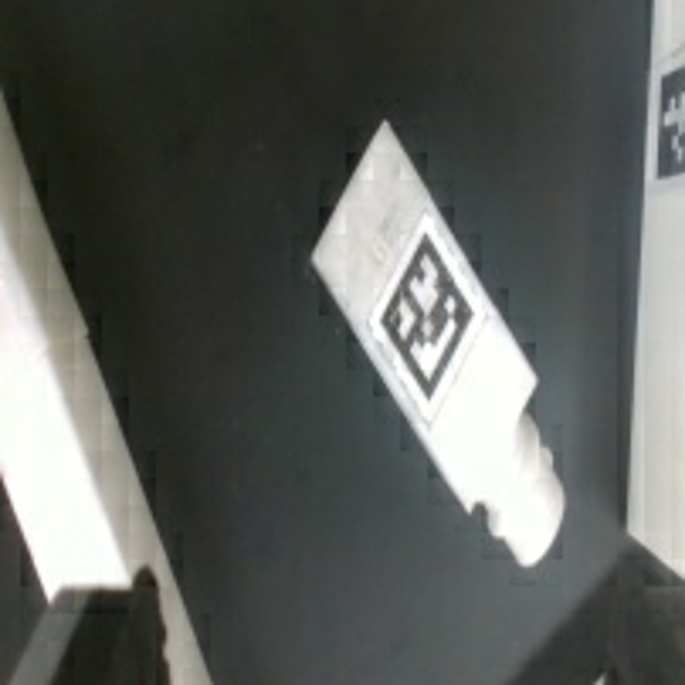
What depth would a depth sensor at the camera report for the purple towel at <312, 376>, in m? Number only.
Not in view.
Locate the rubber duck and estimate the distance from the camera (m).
Not in frame.
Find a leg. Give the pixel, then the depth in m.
<435, 313>, 0.153 metres
